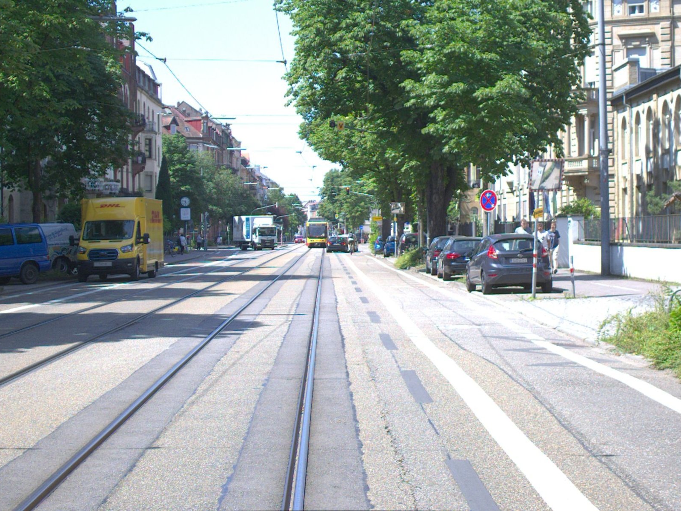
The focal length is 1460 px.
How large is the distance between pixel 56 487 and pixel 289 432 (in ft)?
8.49

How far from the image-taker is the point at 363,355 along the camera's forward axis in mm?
17699

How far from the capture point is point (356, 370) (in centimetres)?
1583

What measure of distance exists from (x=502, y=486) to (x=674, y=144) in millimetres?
57186

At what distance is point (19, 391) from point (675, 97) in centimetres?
5337

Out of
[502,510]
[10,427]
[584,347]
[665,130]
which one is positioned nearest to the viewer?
[502,510]

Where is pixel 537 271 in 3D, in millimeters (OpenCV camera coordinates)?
(4724, 389, 34901)

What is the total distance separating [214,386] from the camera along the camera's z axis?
14.3 meters

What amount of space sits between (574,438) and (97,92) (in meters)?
50.1

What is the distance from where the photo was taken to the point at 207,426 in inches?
438

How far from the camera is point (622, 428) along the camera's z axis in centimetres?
1140

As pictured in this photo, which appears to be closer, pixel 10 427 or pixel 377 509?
pixel 377 509

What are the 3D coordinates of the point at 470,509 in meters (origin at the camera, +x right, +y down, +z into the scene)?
(0.70, 1.37, 7.93)

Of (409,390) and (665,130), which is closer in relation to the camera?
(409,390)

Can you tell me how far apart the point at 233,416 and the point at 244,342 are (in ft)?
25.6

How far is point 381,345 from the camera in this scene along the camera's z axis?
19329 millimetres

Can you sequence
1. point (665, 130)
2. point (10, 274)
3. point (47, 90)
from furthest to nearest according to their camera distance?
point (665, 130) → point (47, 90) → point (10, 274)

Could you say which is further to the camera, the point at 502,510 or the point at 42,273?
the point at 42,273

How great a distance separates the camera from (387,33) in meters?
58.4

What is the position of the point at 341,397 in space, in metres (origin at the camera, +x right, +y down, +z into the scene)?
(0.01, 1.27, 13.15)

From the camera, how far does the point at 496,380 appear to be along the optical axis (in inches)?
587

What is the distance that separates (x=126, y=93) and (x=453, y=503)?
52.6 m

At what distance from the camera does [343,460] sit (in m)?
9.63
